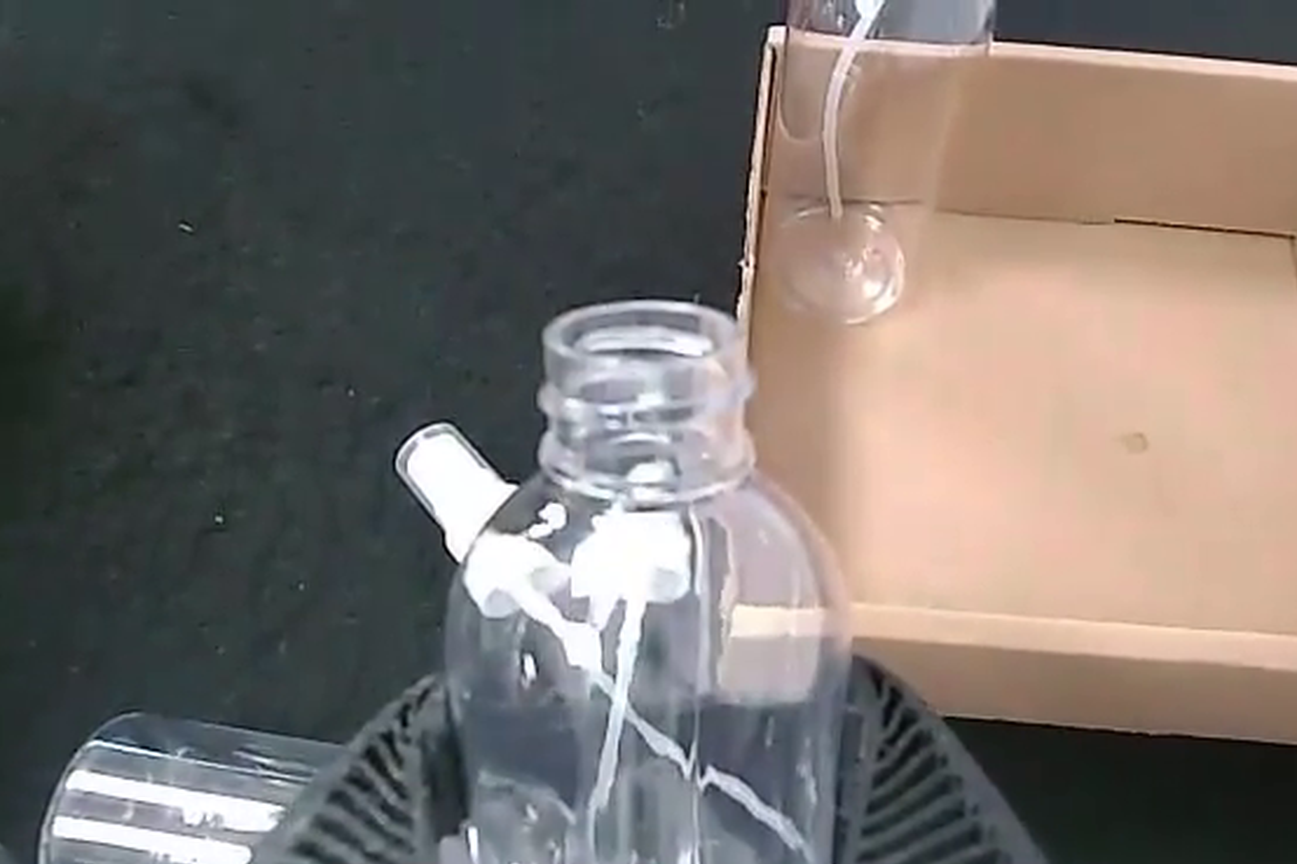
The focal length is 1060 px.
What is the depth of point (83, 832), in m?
0.21
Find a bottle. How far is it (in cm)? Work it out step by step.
Location: (647, 638)
Edges: (453, 712), (839, 712)
Size in pixels = 839 - 453 = 386 px
True size ≈ 4.2 cm
Depth = focal length × true size / size in pixels = 1060 × 4.2 / 386 = 11.5 cm
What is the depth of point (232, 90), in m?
0.30
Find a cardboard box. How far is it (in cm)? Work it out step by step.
Location: (1127, 478)
Edges: (1080, 724), (1128, 54)
Size in pixels = √((1128 - 1080)² + (724 - 54)²) = 672 px
True size ≈ 15.7 cm
Depth = focal length × true size / size in pixels = 1060 × 15.7 / 672 = 24.8 cm
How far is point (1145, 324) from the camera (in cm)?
27.8
